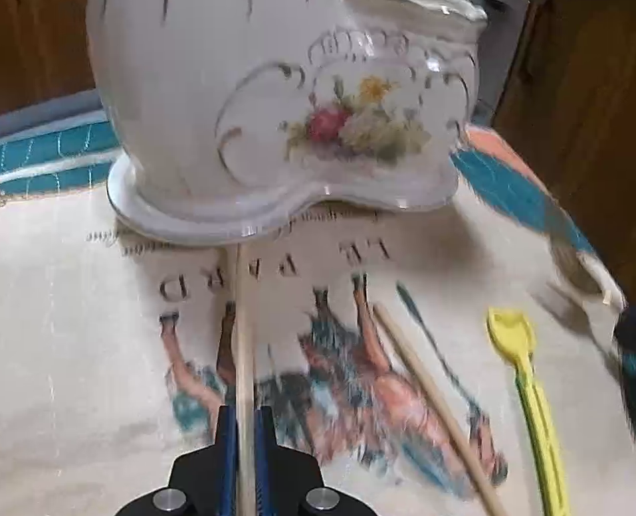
proximity winner pixel (303,57) vs pixel (474,349): Pixel (303,57)
depth to pixel (480,457): 13.6 cm
pixel (137,464) z-depth: 11.2 cm
pixel (319,91) range from camera: 14.1 cm
pixel (92,278)–pixel (303,57) distance: 12.8 cm
pixel (217,149) depth: 13.8 cm
depth reading for pixel (92,278): 16.2 cm
